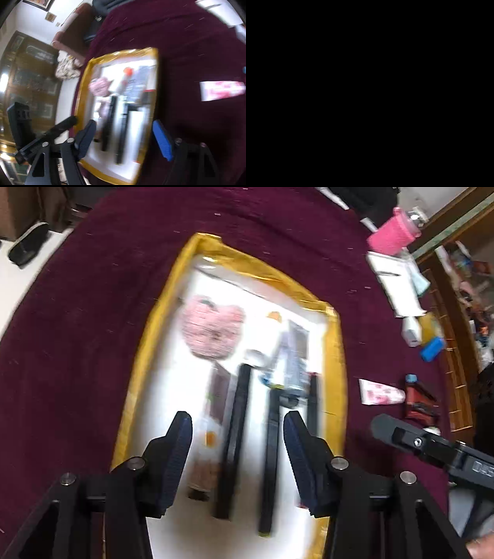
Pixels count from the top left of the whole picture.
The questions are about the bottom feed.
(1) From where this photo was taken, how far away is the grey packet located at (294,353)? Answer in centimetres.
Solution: The depth is 24.6 cm.
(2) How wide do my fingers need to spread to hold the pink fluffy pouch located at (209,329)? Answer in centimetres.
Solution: My estimate is 5.0 cm.
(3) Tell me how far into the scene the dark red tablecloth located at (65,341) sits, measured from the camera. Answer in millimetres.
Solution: I'd estimate 157 mm.
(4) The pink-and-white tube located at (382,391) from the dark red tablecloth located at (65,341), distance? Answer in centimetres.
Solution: Best guess: 39.4 cm.
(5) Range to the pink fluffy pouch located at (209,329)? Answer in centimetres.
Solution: About 18.8 cm from the camera.
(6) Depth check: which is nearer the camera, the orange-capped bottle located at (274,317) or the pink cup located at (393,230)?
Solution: Closer: the orange-capped bottle
